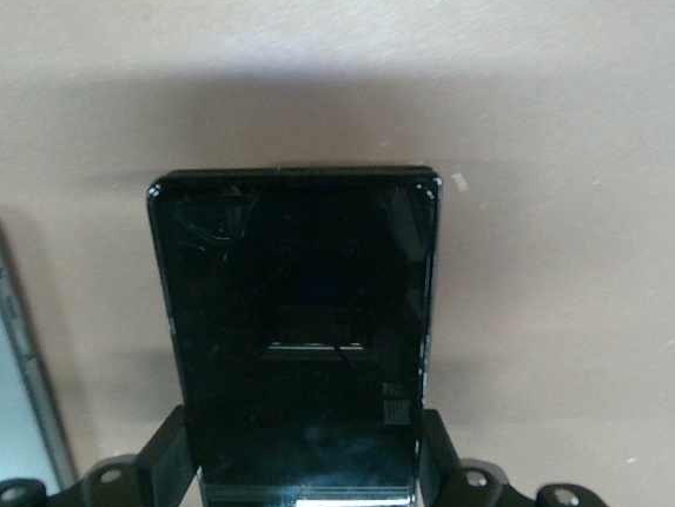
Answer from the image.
Where in the image can you see a phone?
[297, 353]
